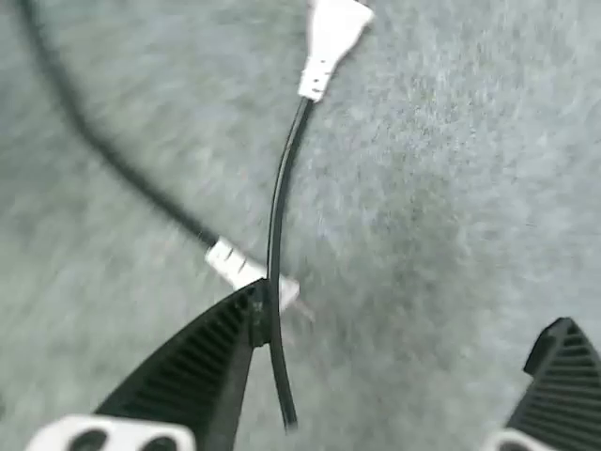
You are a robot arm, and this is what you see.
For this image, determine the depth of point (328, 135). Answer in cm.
The camera is 20.6 centimetres from point (328, 135).

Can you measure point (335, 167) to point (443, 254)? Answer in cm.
Looks like 8.4 centimetres.

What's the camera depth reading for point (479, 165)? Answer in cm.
Roughly 24.1 centimetres.

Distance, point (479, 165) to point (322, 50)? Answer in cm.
roughly 11.3 centimetres

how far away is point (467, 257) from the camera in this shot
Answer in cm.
Approximately 24.8 centimetres.

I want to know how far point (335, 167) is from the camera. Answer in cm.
Its depth is about 21.0 centimetres.

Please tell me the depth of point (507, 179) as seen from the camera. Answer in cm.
About 25.1 centimetres.

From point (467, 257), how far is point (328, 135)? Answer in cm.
roughly 11.3 centimetres

